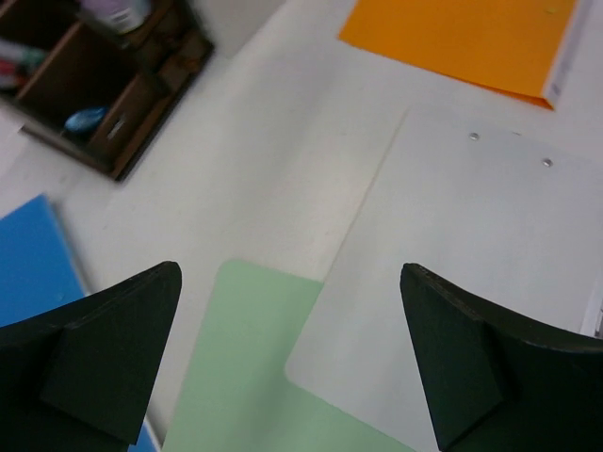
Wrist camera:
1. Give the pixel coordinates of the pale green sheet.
(255, 378)
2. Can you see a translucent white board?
yes
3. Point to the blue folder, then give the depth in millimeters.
(28, 273), 366 mm
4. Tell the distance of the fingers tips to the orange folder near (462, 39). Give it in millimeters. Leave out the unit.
394
